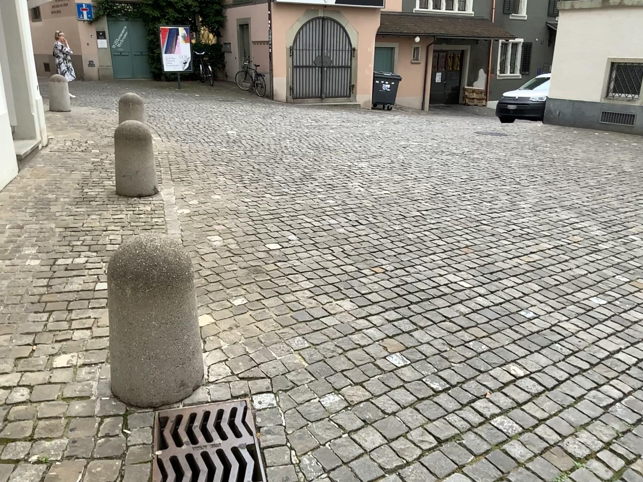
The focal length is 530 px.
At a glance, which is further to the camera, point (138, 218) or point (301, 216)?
point (301, 216)

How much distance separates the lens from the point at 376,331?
9.61 feet

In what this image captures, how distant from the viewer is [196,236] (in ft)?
13.6

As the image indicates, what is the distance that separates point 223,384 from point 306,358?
43 centimetres

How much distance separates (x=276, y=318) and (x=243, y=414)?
80cm

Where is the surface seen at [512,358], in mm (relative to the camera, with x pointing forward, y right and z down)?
(2779, 1021, 613)

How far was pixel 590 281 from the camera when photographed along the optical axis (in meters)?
3.91

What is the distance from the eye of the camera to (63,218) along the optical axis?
4383 mm

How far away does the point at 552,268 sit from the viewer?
4.10m

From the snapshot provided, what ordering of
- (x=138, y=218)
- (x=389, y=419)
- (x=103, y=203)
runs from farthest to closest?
(x=103, y=203), (x=138, y=218), (x=389, y=419)

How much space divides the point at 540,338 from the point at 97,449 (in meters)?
2.33

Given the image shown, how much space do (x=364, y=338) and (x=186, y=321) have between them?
1.02 m

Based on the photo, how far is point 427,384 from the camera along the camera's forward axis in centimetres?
250

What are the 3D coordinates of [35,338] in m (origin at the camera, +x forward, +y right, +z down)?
(2.65, -1.39, 0.48)

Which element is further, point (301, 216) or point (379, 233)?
point (301, 216)

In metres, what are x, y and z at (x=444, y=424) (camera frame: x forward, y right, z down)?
(2.24, 0.54, 0.77)

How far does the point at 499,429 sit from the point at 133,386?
1.55 metres

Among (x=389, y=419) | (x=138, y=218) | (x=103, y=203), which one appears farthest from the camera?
(x=103, y=203)

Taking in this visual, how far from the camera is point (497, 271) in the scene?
394cm

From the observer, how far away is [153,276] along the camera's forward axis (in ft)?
6.91

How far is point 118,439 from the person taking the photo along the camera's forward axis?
2.03 m

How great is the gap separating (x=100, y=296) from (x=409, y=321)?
180 cm
